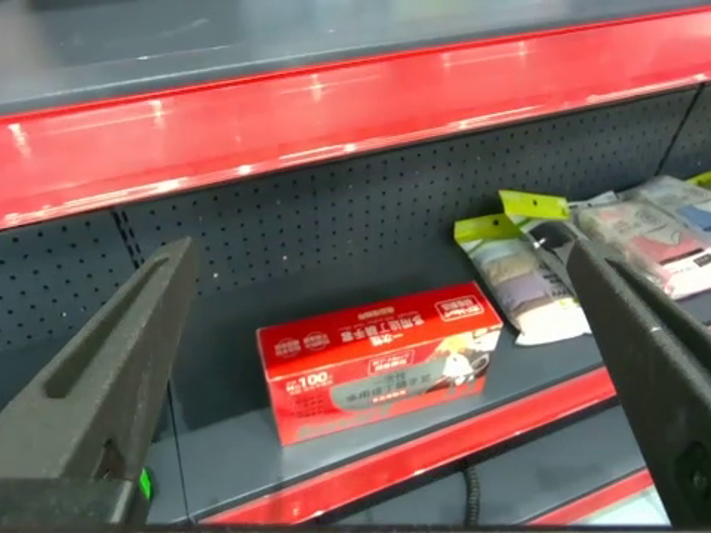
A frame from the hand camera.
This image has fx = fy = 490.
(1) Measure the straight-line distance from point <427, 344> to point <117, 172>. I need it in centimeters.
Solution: Looks like 33.8 centimeters.
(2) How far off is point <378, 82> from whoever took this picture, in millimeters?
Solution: Roughly 219 millimeters.
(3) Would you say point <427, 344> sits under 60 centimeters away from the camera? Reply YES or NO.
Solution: YES
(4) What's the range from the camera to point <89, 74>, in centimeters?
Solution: Estimated at 19.4 centimeters.
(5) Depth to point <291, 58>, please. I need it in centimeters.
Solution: 20.6 centimeters or so.
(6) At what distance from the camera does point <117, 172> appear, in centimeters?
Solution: Estimated at 19.5 centimeters.
